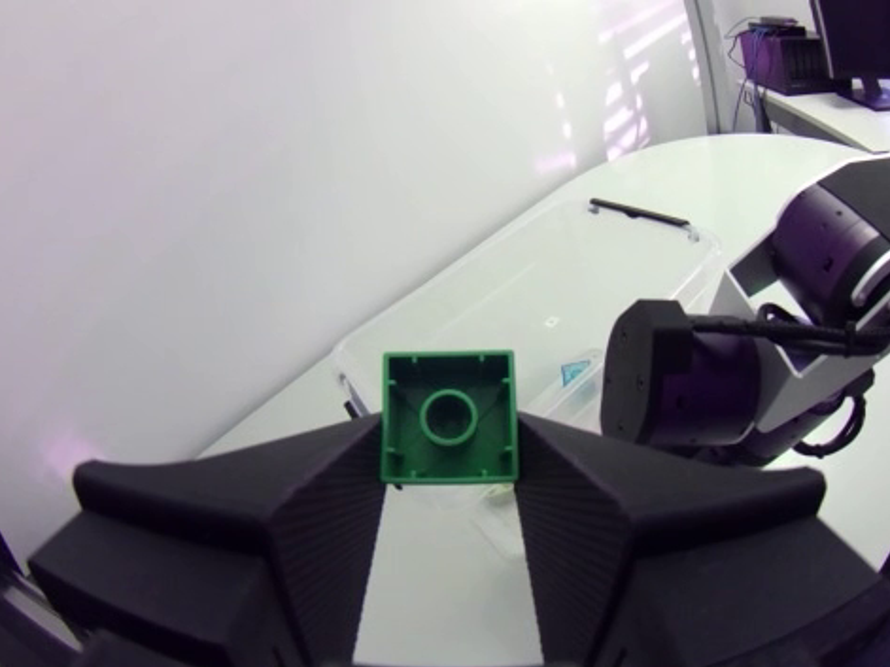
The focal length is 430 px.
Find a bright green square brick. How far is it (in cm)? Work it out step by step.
Pixel: (450, 401)
Opposite edges: (446, 352), (450, 484)
Span in the image = sqrt((450 - 446)**2 + (484 - 352)**2) = 132 px
Real span ~ 3.4 cm
Depth = focal length * real span / span in the image = 430 * 3.4 / 132 = 11.1 cm
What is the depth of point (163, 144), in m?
0.440
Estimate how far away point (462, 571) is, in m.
0.325
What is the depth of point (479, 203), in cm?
77.3
